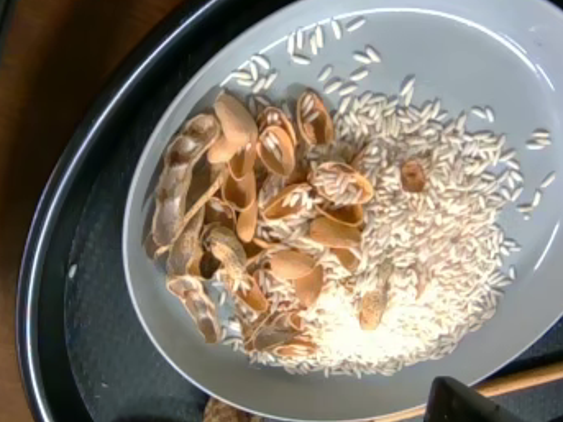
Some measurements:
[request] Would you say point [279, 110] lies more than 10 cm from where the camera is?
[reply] Yes
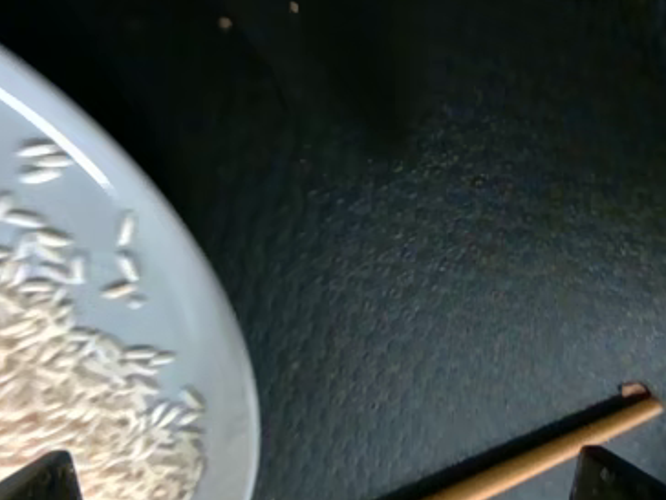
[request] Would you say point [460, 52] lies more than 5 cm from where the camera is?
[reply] Yes
